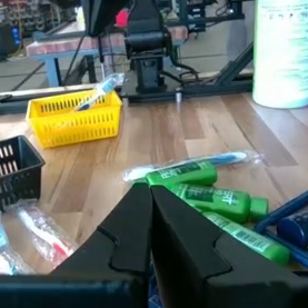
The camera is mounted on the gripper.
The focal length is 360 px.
Q1. The yellow tray at column 74, row 118 width?
A1. about 14.5 centimetres

